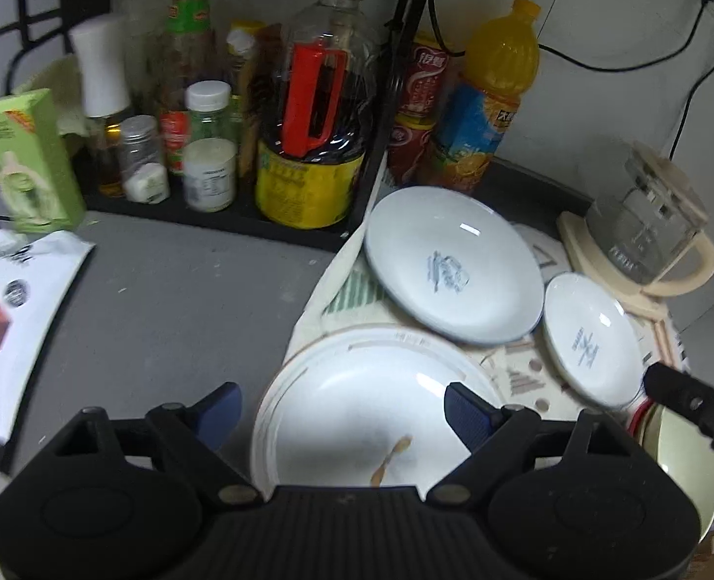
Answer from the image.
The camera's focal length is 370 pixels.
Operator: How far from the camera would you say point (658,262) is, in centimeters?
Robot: 35.9 cm, roughly.
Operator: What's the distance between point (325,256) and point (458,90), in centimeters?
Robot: Estimated: 23.7 cm.
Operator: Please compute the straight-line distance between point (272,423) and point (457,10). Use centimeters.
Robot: My estimate is 45.7 cm.
